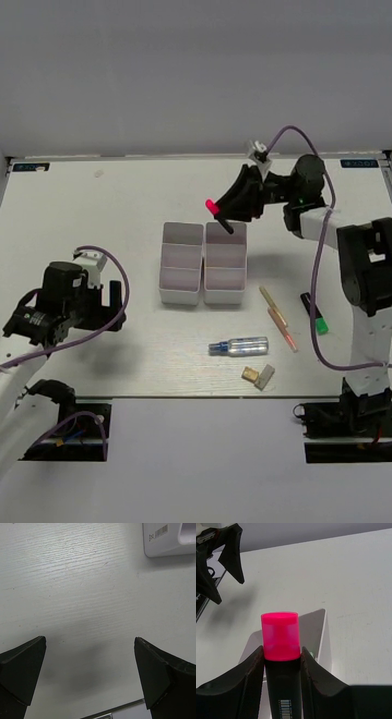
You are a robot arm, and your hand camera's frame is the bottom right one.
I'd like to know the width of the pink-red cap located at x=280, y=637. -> About 0.026 m across.
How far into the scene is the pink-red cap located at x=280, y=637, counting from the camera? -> Maybe 0.131 m.
